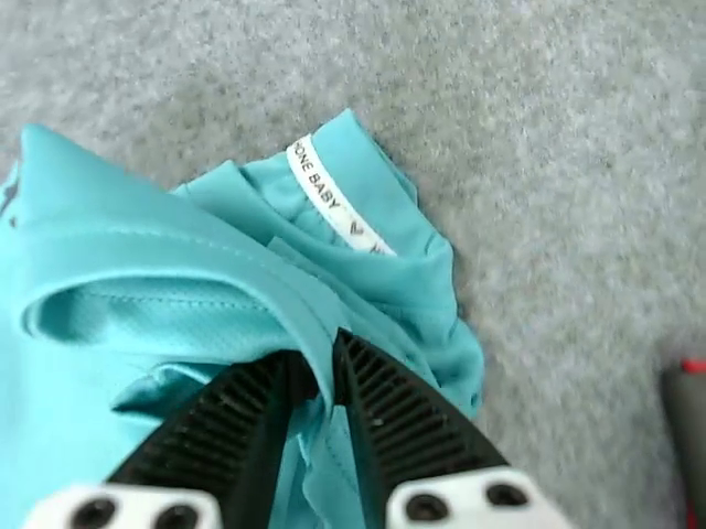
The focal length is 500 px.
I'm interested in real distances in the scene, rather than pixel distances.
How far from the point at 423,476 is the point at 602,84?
214 mm

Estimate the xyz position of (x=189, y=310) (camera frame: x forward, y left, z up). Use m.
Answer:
(0.119, 0.036, -0.012)

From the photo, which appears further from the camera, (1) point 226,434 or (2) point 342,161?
(2) point 342,161

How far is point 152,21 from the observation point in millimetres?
214

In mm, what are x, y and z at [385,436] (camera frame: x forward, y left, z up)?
(89, -8, -32)

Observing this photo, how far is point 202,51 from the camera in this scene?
21.5cm

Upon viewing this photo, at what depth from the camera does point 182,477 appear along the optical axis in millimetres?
80

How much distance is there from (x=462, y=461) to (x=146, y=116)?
187 millimetres

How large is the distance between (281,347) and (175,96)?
14.0 cm

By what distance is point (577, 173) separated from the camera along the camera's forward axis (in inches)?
8.76

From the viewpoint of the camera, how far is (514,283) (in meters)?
0.215

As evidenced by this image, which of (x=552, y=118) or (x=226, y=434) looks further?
(x=552, y=118)

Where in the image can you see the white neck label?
(332, 198)

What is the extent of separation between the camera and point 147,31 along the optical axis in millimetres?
213

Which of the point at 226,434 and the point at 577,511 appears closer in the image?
the point at 226,434

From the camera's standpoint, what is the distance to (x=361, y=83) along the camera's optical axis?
0.718 feet

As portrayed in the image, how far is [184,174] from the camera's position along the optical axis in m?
0.208
